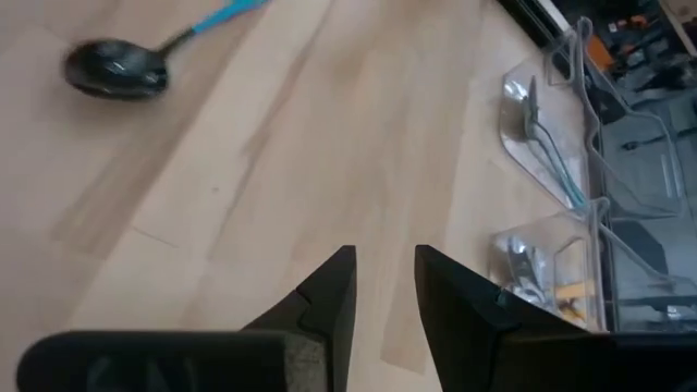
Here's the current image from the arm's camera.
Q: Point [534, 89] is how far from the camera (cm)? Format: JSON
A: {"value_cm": 48.9}
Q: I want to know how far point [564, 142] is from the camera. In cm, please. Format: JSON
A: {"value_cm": 55.5}
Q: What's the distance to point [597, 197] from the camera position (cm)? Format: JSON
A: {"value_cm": 55.3}
